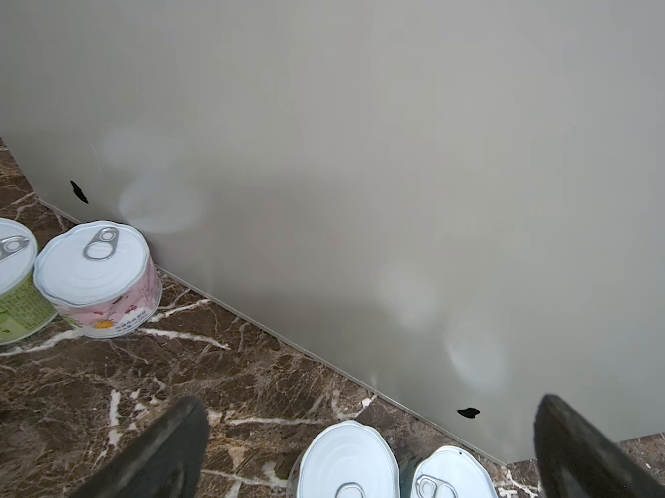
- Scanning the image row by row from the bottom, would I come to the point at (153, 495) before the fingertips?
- Yes.
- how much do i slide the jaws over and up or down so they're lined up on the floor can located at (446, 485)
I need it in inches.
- 2.4 in right, then 7.3 in down.
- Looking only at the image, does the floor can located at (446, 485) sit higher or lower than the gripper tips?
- Lower.
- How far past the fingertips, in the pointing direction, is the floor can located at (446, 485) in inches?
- Approx. 3.1 in.
